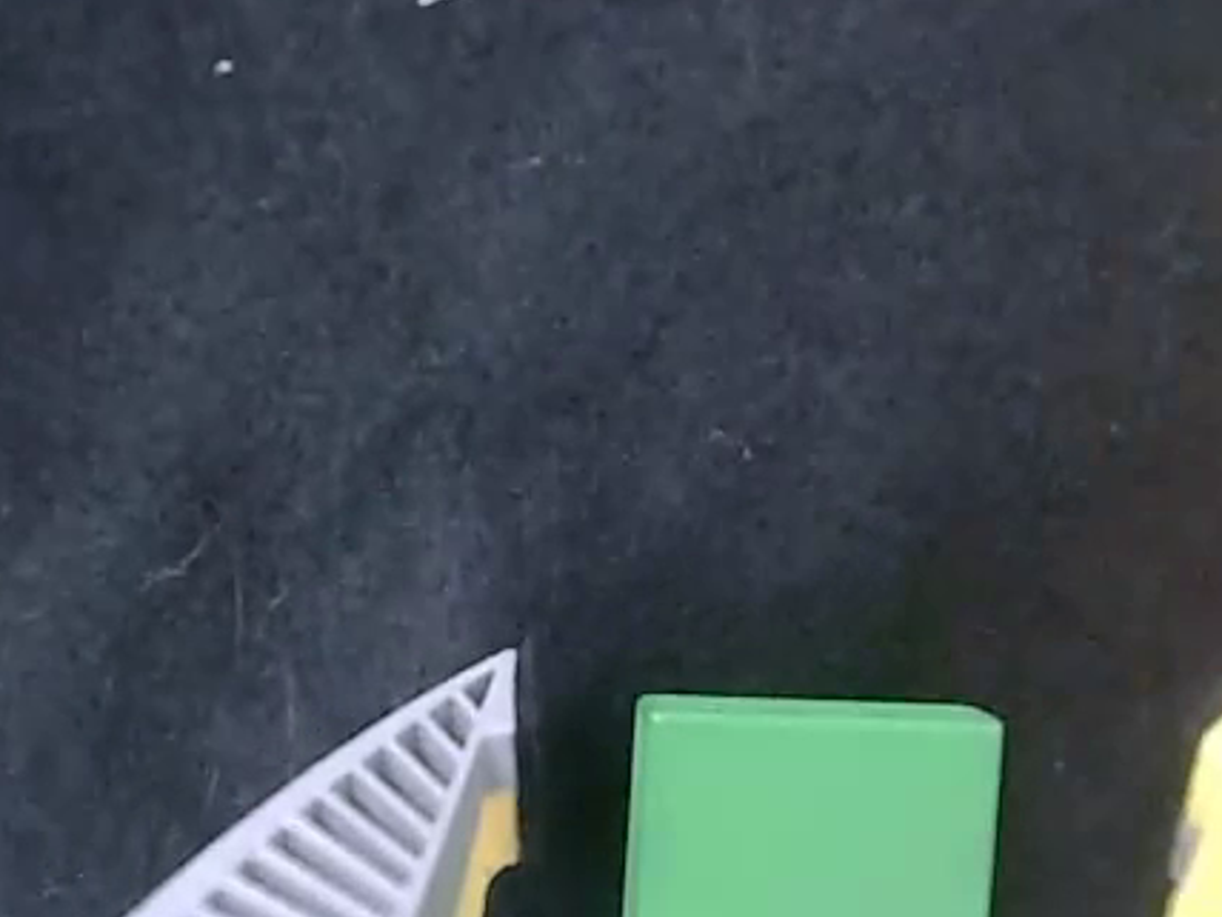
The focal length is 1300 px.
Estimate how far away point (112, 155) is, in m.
0.125
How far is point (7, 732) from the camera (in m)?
0.129
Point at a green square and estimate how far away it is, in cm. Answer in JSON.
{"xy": [812, 838], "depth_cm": 12.0}
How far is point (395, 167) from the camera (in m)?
0.126
